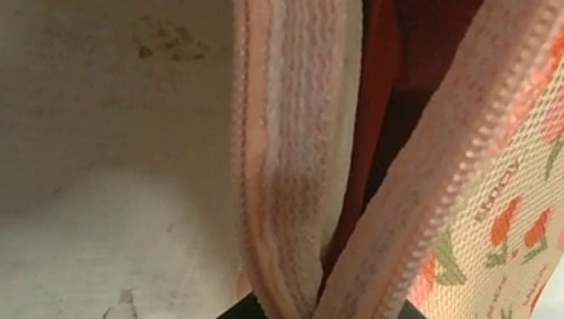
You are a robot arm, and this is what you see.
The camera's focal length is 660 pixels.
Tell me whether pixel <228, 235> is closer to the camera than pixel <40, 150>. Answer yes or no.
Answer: no
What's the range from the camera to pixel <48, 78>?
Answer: 15.7 cm
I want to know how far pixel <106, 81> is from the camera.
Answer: 16.6 cm
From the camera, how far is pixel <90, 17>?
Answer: 15.8 cm
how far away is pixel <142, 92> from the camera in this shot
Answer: 17.4 cm
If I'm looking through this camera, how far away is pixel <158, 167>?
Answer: 18.5 cm
